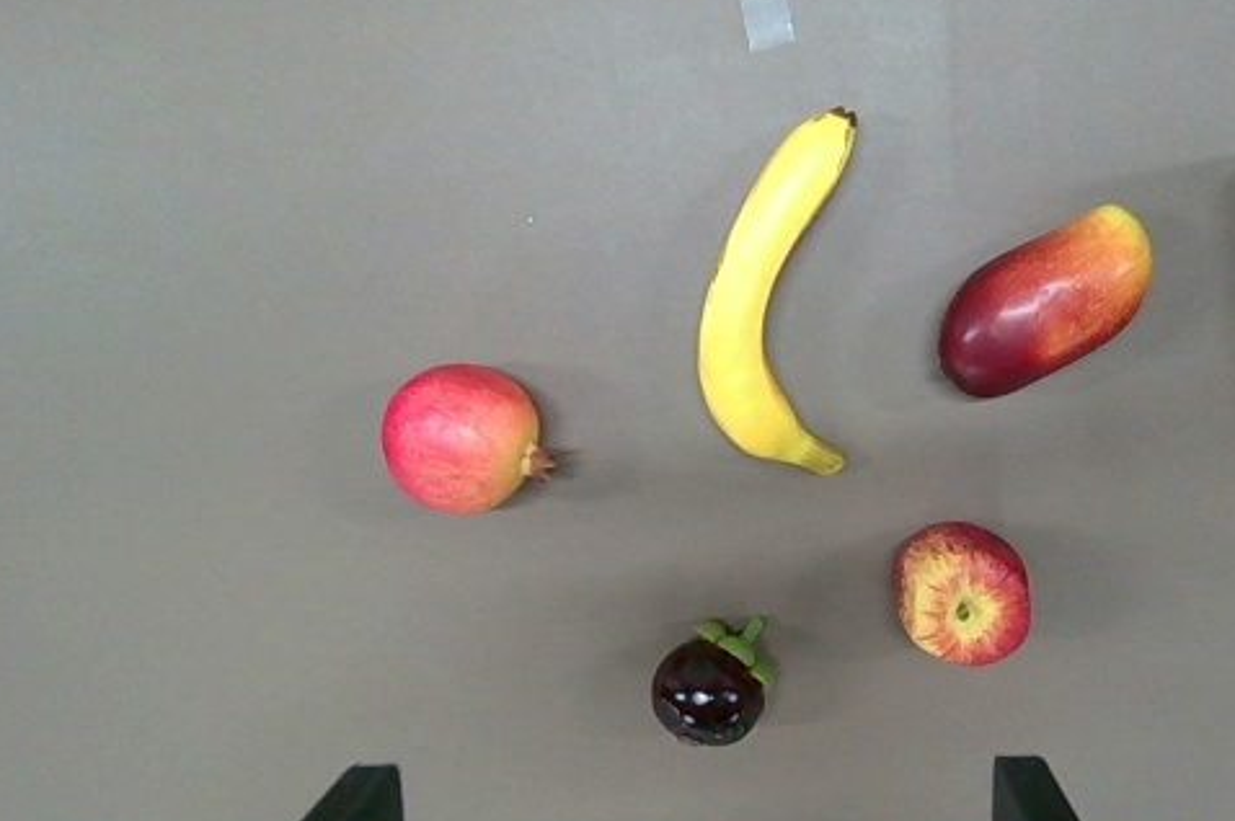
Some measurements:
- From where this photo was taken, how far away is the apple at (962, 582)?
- 0.496 meters or so.
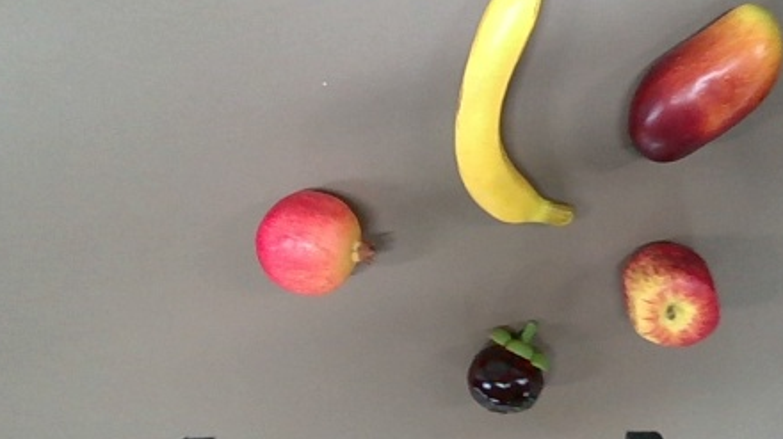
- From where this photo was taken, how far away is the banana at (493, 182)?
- 0.502 meters or so.
